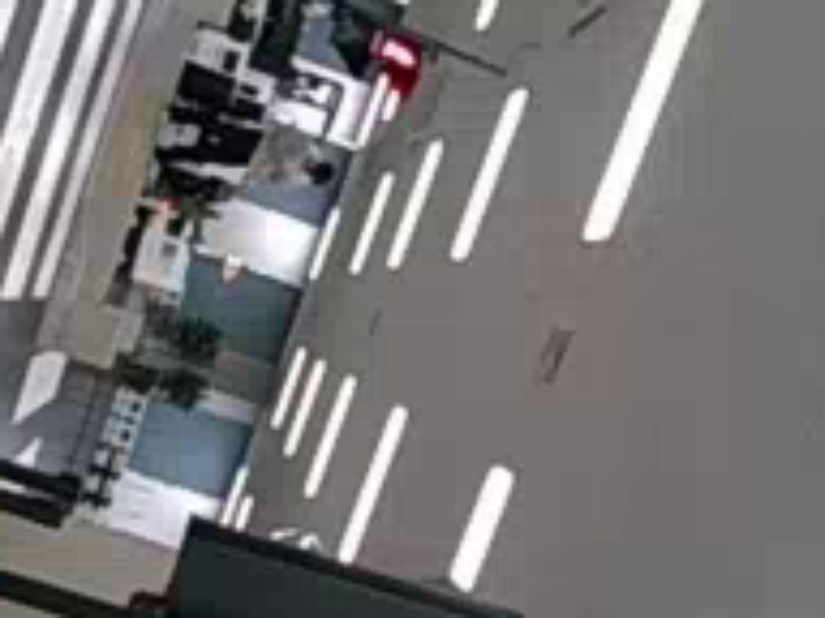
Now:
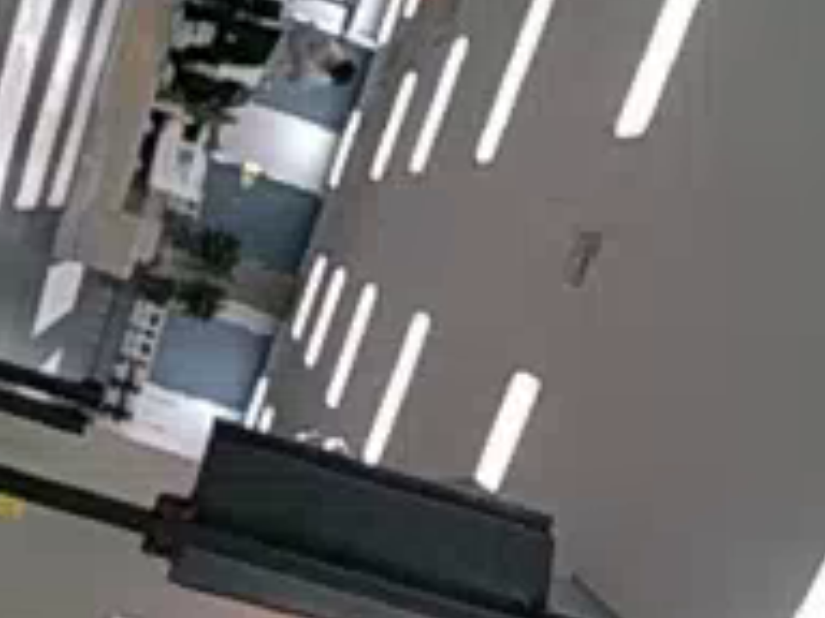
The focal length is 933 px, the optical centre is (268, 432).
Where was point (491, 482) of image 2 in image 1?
[466, 581]
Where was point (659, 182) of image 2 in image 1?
[625, 284]
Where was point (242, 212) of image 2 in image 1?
[224, 303]
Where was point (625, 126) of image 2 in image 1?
[591, 231]
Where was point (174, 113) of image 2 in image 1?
[158, 209]
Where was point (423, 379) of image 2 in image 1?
[400, 471]
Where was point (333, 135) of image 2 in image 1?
[313, 230]
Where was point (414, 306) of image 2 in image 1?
[392, 400]
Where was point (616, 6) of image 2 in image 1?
[582, 118]
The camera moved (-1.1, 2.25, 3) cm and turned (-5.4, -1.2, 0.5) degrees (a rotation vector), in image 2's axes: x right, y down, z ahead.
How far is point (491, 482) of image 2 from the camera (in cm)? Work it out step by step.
In image 1: (466, 581)
Lens distortion: small
With the camera's turn undone = (466, 581) rotated by (5.4, 1.2, -0.5) degrees = (485, 491)
Shift in y = 491 - 482 = 9 px, too small to triangulate
Depth by eye ≈ 439.2 cm
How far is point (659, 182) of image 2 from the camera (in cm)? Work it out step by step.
In image 1: (625, 284)
Lens distortion: small
With the camera's turn undone = (625, 284) rotated by (5.4, 1.2, -0.5) degrees = (653, 187)
Shift in x = 653 - 659 = -6 px, too small to triangulate
Depth by eye ≈ 367.1 cm
